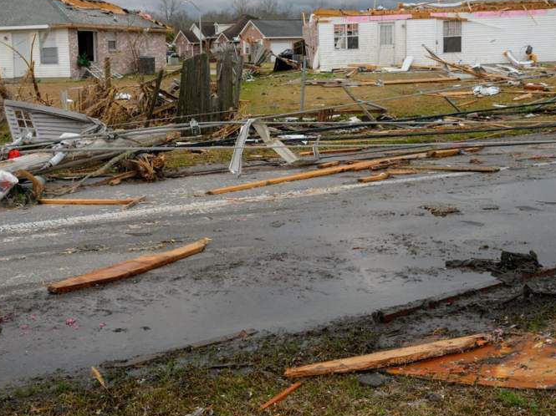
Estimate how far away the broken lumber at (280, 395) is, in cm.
393.8
